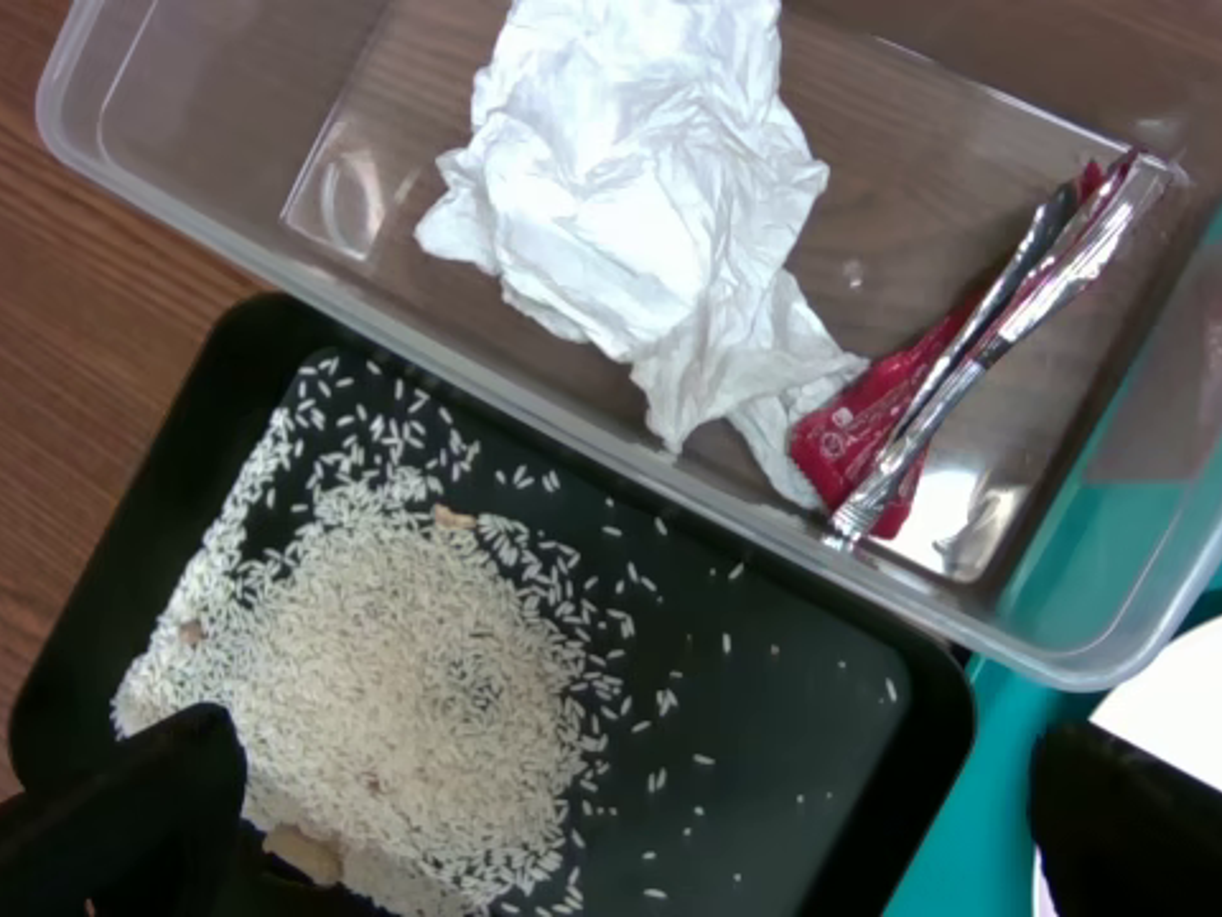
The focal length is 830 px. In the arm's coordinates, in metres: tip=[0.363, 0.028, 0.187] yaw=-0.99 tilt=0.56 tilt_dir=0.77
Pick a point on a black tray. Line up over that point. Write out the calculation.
Black tray: at (787, 714)
Where the gripper would land: (702, 613)
Offset right in the image ≈ 0.029 m
Offset up in the image ≈ -0.033 m
Image right, in the arm's axes = (cos(yaw), sin(yaw)) = (cos(-0.99), sin(-0.99)) = (0.549, -0.836)
Image up, in the arm's axes = (-sin(yaw), cos(yaw)) = (0.836, 0.549)
Move = offset right × image right + offset up × image up = 0.029 × (0.549, -0.836) + (-0.033) × (0.836, 0.549) = (-0.012, -0.042) m
New position = tip + move = (0.363, 0.028) + (-0.012, -0.042) = (0.351, -0.014) m
Length of the move = √((-0.012)² + (-0.042)²) = 0.044 m
Lined up already (within 0.02 m)? 0.044 ≥ 0.02, so no
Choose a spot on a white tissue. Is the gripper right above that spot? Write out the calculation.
White tissue: at (635, 179)
Where the gripper would land: (702, 613)
Offset right in the image ≈ -0.021 m
Offset up in the image ≈ 0.142 m
Image right, in the arm's axes = (cos(yaw), sin(yaw)) = (cos(-0.99), sin(-0.99)) = (0.549, -0.836)
Image up, in the arm's axes = (-sin(yaw), cos(yaw)) = (0.836, 0.549)
Move = offset right × image right + offset up × image up = -0.021 × (0.549, -0.836) + 0.142 × (0.836, 0.549) = (0.107, 0.096) m
New position = tip + move = (0.363, 0.028) + (0.107, 0.096) = (0.470, 0.124) m
Length of the move = √(0.107² + 0.096²) = 0.144 m
Lined up (within 0.02 m)? 0.144 ≥ 0.02, so no
